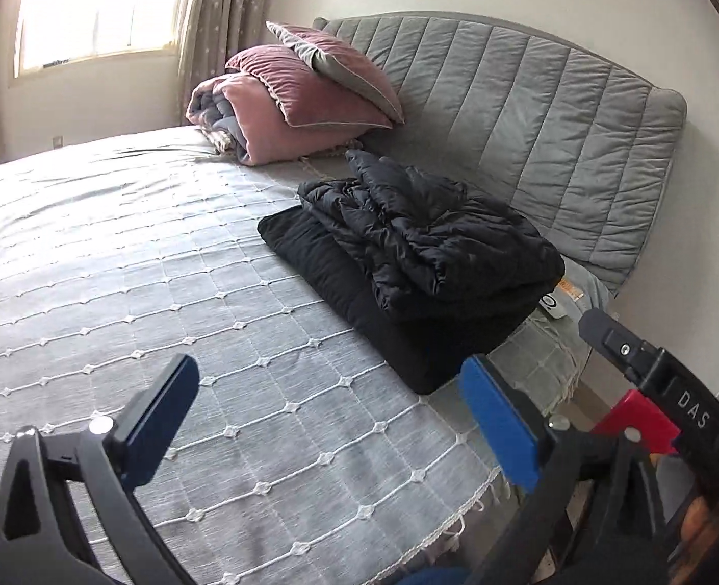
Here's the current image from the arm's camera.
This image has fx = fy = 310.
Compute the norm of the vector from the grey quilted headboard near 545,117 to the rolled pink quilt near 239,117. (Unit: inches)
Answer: 33.8 inches
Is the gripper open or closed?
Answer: Open
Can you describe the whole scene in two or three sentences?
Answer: A bed with a pale grey, fringed cover stands against a curved, quilted grey headboard, with dark folded items stacked on it and pink cushions and bedding at the far side. A bright window and a dotted curtain are in the background. The two blue-padded fingers of a gripper reach in from the bottom of the view.
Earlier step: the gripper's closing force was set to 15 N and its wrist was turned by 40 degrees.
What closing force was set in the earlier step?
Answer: 15 N
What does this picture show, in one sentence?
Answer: A gripper with blue pads is held over a bed where folded black items are stacked near a padded headboard.
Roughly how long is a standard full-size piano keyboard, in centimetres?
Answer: About 122 cm
